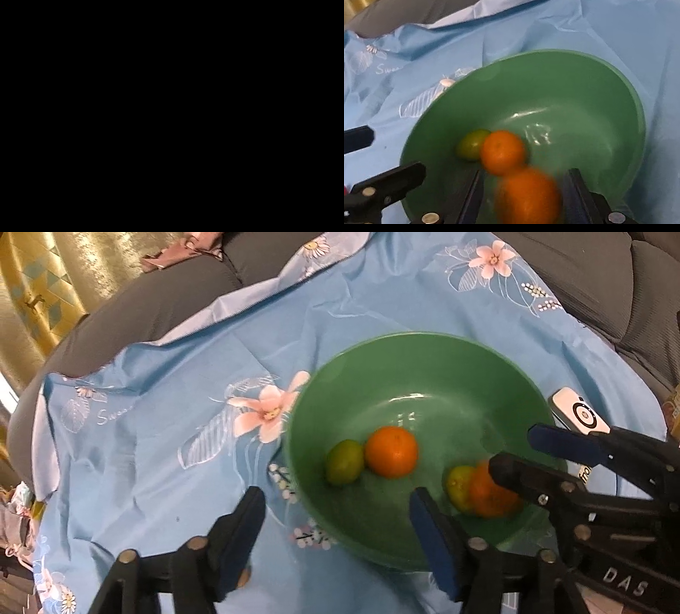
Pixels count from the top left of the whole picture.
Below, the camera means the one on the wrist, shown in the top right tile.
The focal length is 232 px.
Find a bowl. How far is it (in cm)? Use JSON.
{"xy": [601, 82], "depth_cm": 19.8}
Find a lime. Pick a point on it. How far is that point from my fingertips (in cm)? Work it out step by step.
Where the fingertips would meet: pixel (527, 178), depth ≈ 12.9 cm
Lime: pixel (472, 144), depth ≈ 24.1 cm
Forward = object depth - fingertip depth = 24.1 - 12.9 = 11.2 cm
Right of the fingertips ≈ -5.8 cm
Down from the fingertips ≈ -0.4 cm
Total distance = sqrt(forward^2 + right^2 + down^2) = sqrt(11.2^2 + (-5.8)^2 + (-0.4)^2) = 12.6 cm
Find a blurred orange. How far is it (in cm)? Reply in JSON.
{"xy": [528, 202], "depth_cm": 16.4}
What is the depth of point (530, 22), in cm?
47.5
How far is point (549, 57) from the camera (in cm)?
23.4
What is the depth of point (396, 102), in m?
0.400
